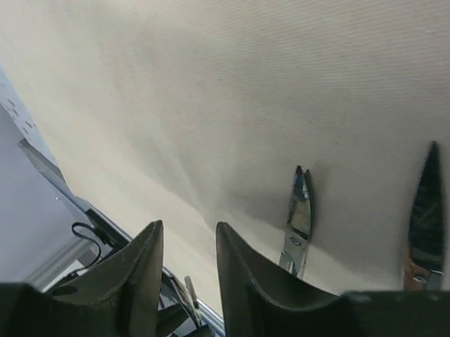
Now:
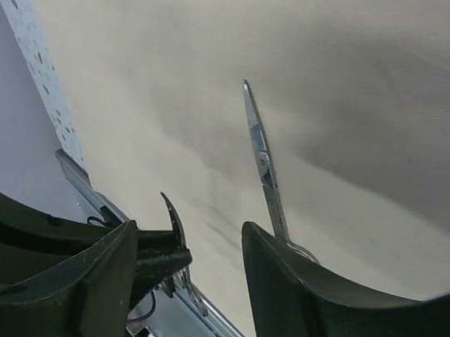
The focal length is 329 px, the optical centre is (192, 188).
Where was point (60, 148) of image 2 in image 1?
[23, 138]
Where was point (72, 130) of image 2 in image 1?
[35, 126]
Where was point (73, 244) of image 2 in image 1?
moved
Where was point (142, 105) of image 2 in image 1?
[140, 127]
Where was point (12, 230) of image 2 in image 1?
moved
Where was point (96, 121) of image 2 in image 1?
[65, 127]
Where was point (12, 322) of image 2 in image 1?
on the gripper
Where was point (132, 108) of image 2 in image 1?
[123, 127]
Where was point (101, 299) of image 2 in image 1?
on the gripper
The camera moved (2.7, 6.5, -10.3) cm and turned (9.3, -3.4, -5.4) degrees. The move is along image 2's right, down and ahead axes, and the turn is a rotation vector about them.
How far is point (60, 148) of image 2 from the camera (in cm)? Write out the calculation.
Match in image 1: (23, 138)
Lens distortion: small
Corrected for the turn = (23, 138) rotated by (-9.3, 3.4, 5.4) degrees = (52, 178)
Parallax in y = 178 - 148 = 30 px
Pixels from centre = 178 - 188 = -10 px
Depth = (focal length · move down - pixels from centre · move ahead) / parallax = (329 · 6.5 - (-10) · (-10.3)) / 30 = (2138.5 - 103) / 30 = 2035.5 / 30 = 67.8 cm
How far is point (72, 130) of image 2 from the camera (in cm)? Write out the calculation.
Match in image 1: (35, 126)
Lens distortion: small
Corrected for the turn = (35, 126) rotated by (-9.3, 3.4, 5.4) degrees = (65, 168)
Parallax in y = 168 - 130 = 38 px
Pixels from centre = 168 - 188 = -20 px
Depth = (focal length · move down - pixels from centre · move ahead) / parallax = (329 · 6.5 - (-20) · (-10.3)) / 38 = (2138.5 - 206) / 38 = 1932.5 / 38 = 50.9 cm
